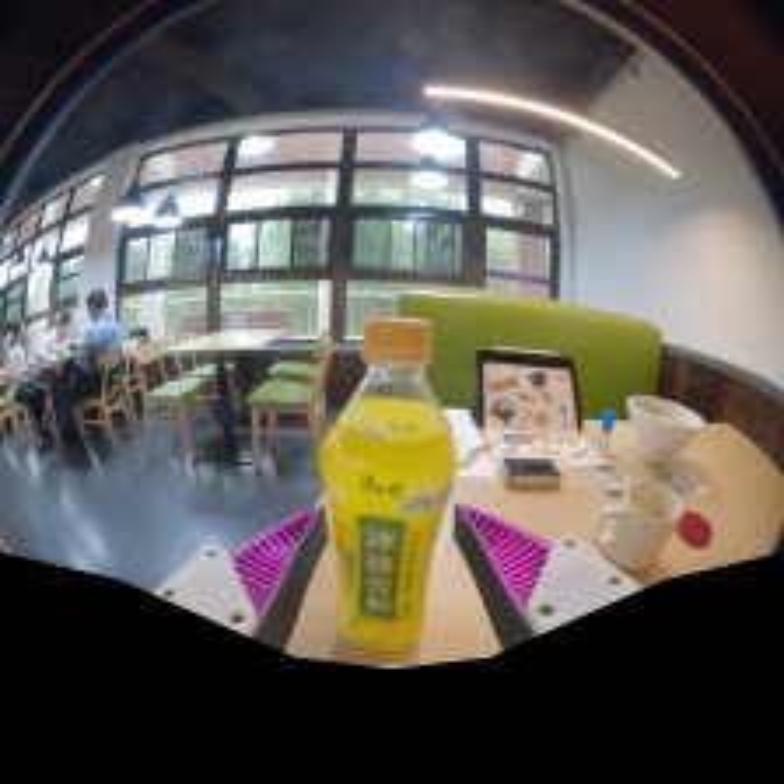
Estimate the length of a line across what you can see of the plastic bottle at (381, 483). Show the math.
True size: about 5.5 cm
Edge pixels: (327, 483), (449, 483)
Apparent size = 449 - 327 = 122 px
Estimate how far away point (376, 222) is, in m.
2.875
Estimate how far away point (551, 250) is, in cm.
286.2
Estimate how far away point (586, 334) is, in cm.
113.1
